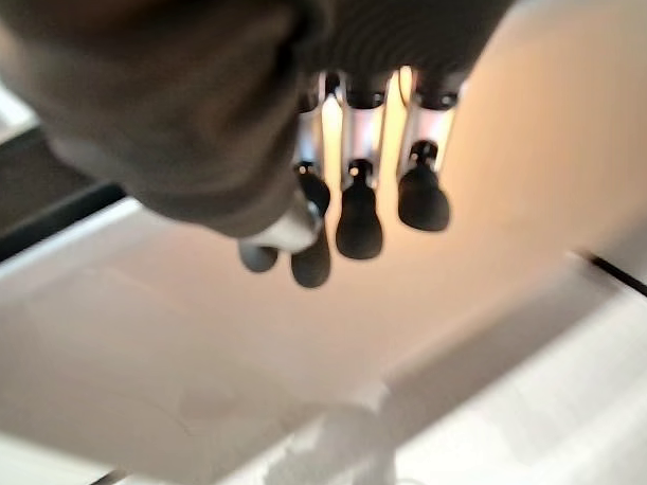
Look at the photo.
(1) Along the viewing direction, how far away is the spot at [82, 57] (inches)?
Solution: Around 1.7 inches.
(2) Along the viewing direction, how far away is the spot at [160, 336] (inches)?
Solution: Around 8.4 inches.
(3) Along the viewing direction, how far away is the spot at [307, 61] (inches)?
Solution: Around 2.6 inches.
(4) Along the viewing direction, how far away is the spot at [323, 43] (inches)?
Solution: Around 2.5 inches.
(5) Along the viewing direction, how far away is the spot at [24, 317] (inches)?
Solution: Around 7.2 inches.
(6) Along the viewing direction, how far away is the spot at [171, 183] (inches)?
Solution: Around 2.5 inches.
